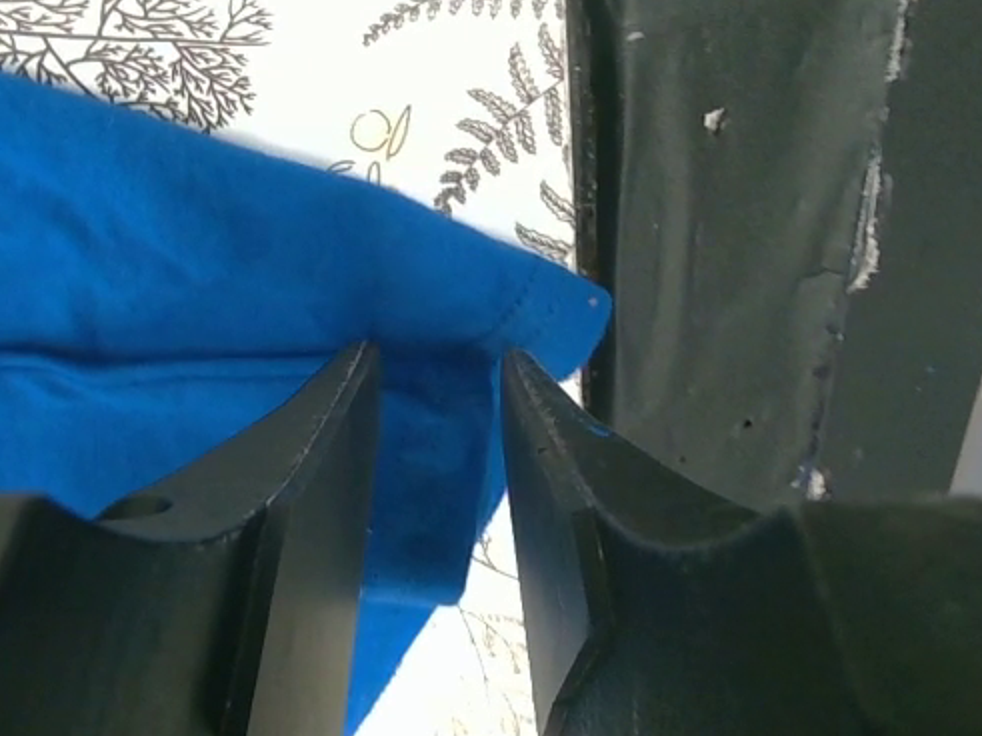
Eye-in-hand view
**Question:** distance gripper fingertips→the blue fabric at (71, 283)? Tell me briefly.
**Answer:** I estimate 0.066 metres.

